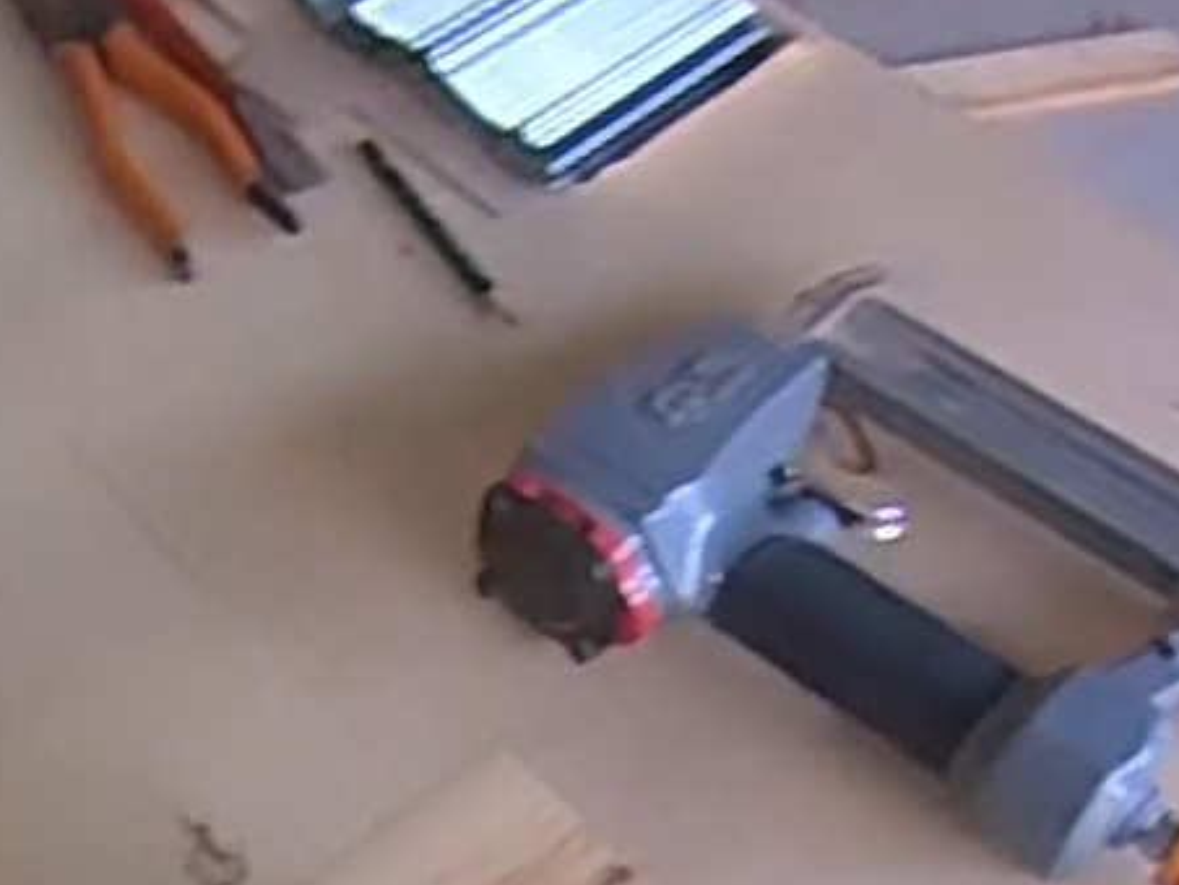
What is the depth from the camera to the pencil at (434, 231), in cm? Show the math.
Edge pixels: (362, 140), (512, 323)
True size across the view ≈ 8.3 cm
Size in the image = √((512 - 362)² + (323 - 140)²) = 237 px
Focal length ≈ 2070 px
Distance = focal length × true size / size in the image = 2070 × 8.3 / 237 = 72.5 cm
